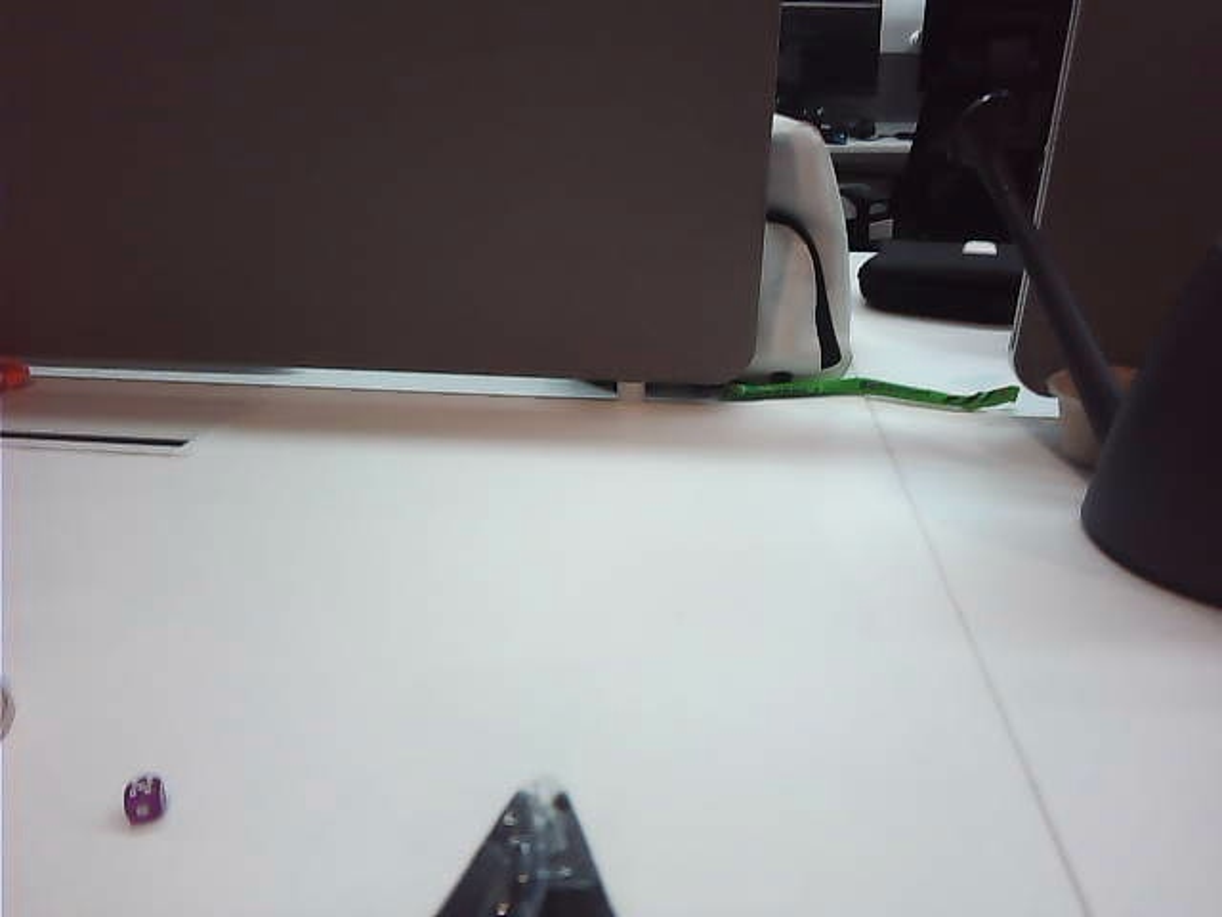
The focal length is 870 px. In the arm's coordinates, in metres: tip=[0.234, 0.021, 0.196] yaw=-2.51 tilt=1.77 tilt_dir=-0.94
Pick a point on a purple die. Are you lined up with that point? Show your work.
Purple die: at (146, 791)
Going straight down, the gripper lands: below the picture
Offset right in the picture ≈ -0.170 m
Offset up in the picture ≈ 0.178 m
Picture right, in the arm's axes = (cos(yaw), sin(yaw)) = (cos(-2.51), sin(-2.51)) = (-0.807, -0.590)
Picture up, in the arm's axes = (-sin(yaw), cos(yaw)) = (0.590, -0.807)
Move = offset right × picture right + offset up × picture up = -0.170 × (-0.807, -0.590) + 0.178 × (0.590, -0.807) = (0.242, -0.043) m
Target = tip + move = (0.234, 0.021) + (0.242, -0.043) = (0.476, -0.022) m
Length of the move = √(0.242² + (-0.043)²) = 0.246 m
Lined up (within 0.02 m)? 0.246 ≥ 0.02, so no
